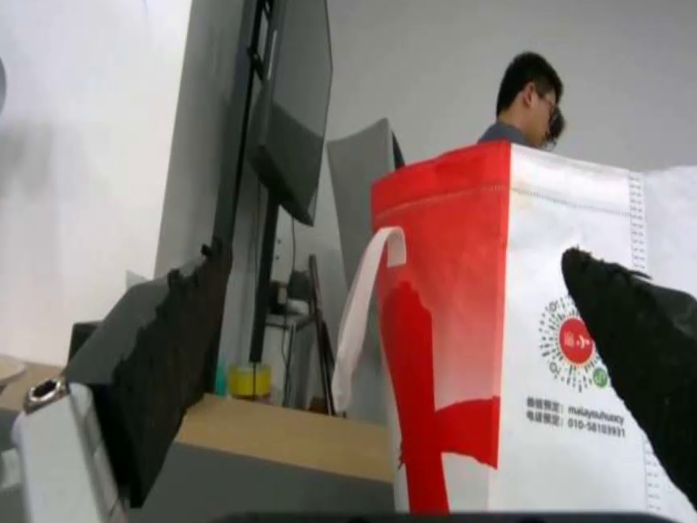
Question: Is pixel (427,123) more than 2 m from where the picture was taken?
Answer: yes

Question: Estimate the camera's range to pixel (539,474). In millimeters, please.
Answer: It's about 207 mm away.

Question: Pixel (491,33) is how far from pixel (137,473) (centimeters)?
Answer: Close to 344 cm.

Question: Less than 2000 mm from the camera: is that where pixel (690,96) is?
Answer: no

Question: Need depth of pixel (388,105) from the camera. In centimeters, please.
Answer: 306 cm.

